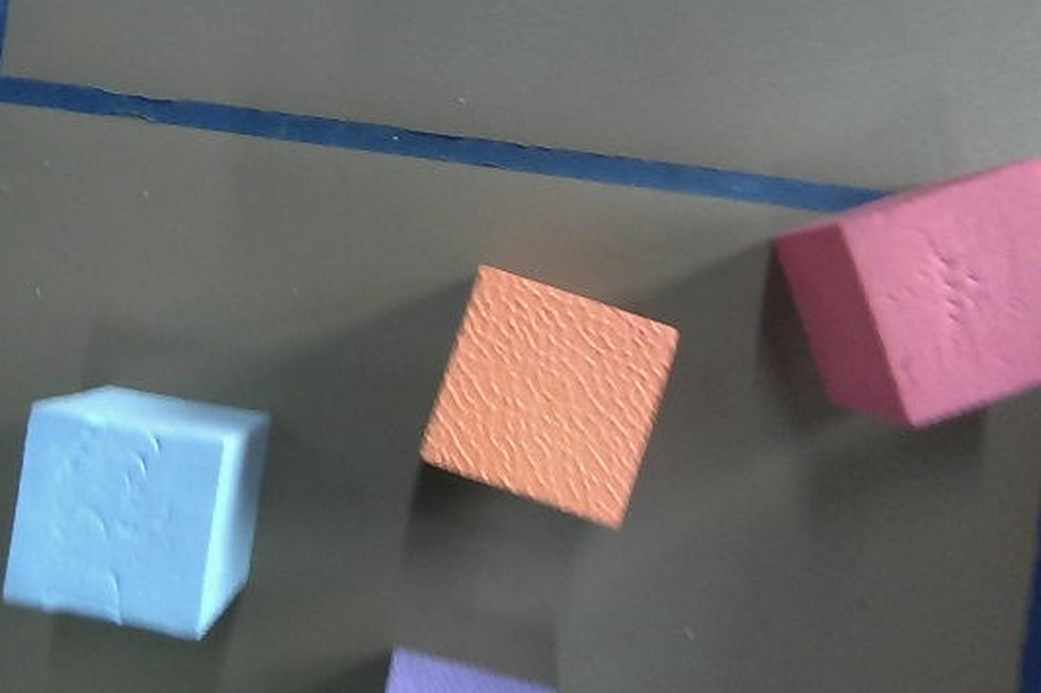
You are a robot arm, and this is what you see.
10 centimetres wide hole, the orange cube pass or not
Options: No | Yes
Yes
